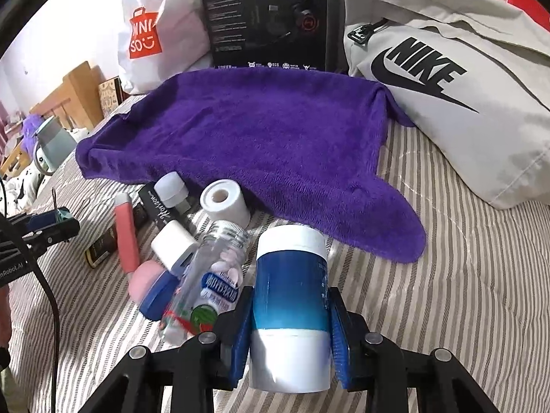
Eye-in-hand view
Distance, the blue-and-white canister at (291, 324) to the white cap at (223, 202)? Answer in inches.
Roughly 4 inches

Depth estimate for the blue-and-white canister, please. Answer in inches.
Roughly 3 inches

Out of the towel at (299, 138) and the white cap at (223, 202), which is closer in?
The white cap

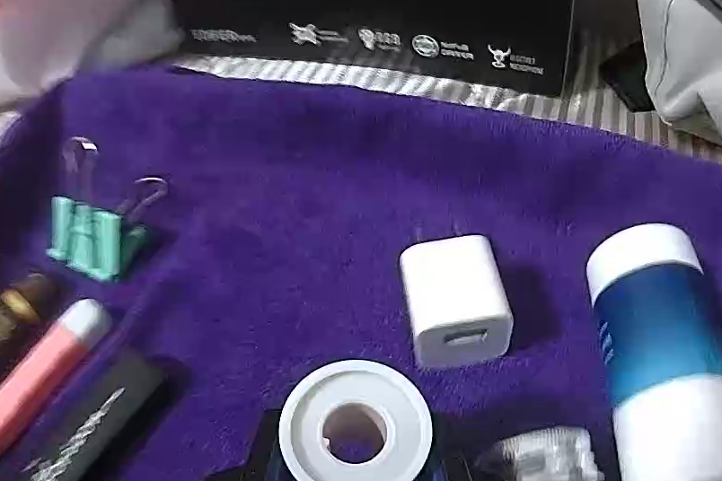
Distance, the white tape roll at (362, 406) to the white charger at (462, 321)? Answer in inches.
Roughly 2 inches

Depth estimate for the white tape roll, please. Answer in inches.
Roughly 4 inches

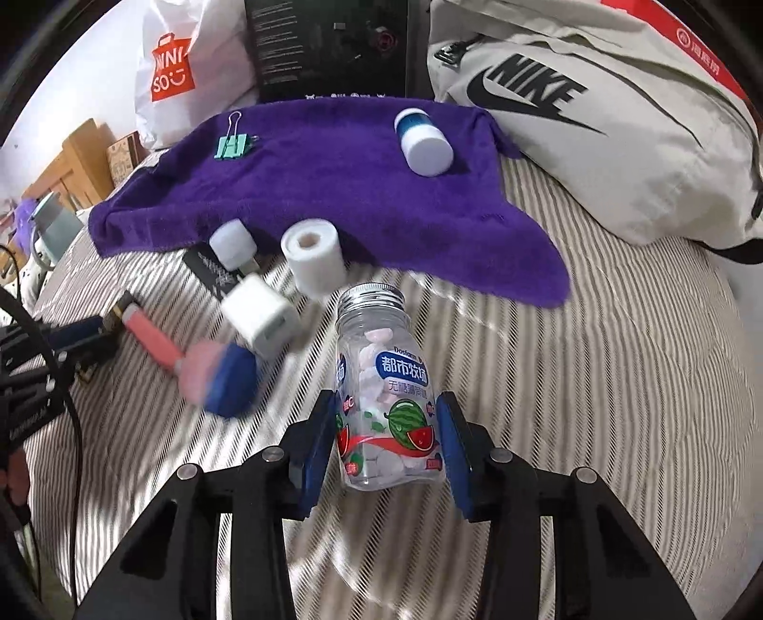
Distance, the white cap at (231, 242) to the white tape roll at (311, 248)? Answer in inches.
Roughly 2 inches

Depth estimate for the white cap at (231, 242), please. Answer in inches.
Roughly 6 inches

